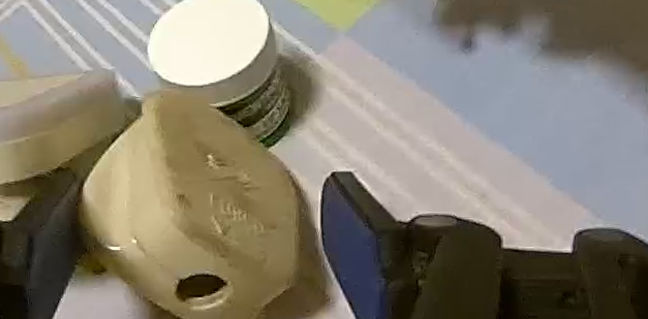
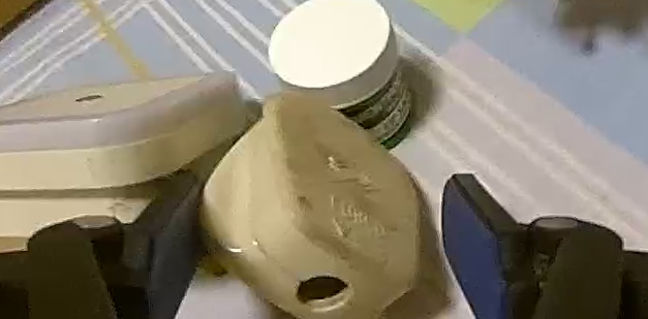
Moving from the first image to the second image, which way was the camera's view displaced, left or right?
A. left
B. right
A
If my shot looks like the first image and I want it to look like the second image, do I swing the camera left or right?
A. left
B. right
A
